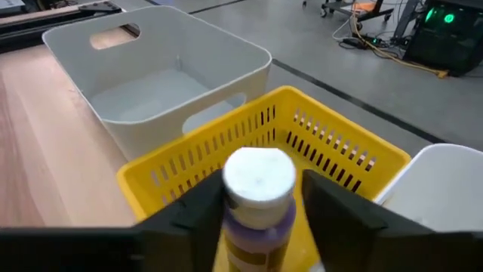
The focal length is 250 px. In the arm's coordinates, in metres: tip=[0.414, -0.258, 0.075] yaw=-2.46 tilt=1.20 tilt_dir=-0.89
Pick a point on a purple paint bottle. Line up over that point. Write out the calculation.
Purple paint bottle: pixel (258, 198)
Going straight down, the gripper lands at: (265, 178)
Offset right in the image ≈ -0.005 m
Offset up in the image ≈ -0.022 m
Image right, in the arm's axes = (cos(yaw), sin(yaw)) = (cos(-2.46), sin(-2.46)) = (-0.777, -0.630)
Image up, in the arm's axes = (-sin(yaw), cos(yaw)) = (0.630, -0.777)
Move = offset right × image right + offset up × image up = -0.005 × (-0.777, -0.630) + (-0.022) × (0.630, -0.777) = (-0.010, 0.020) m
New position = tip + move = (0.414, -0.258) + (-0.010, 0.020) = (0.404, -0.238) m
Length of the move = √((-0.010)² + 0.020²) = 0.022 m
Lined up before the move (within 0.02 m)? 0.022 ≥ 0.02, so no
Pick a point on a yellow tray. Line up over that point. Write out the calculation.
Yellow tray: pixel (339, 162)
Going straight down, the gripper lands at: (265, 178)
Offset right in the image ≈ 0.067 m
Offset up in the image ≈ 0.062 m
Image right, in the arm's axes = (cos(yaw), sin(yaw)) = (cos(-2.46), sin(-2.46)) = (-0.777, -0.630)
Image up, in the arm's axes = (-sin(yaw), cos(yaw)) = (0.630, -0.777)
Move = offset right × image right + offset up × image up = 0.067 × (-0.777, -0.630) + 0.062 × (0.630, -0.777) = (-0.013, -0.090) m
New position = tip + move = (0.414, -0.258) + (-0.013, -0.090) = (0.401, -0.348) m
Length of the move = √((-0.013)² + (-0.090)²) = 0.091 m
Lined up before the move (within 0.02 m)? 0.091 ≥ 0.02, so no
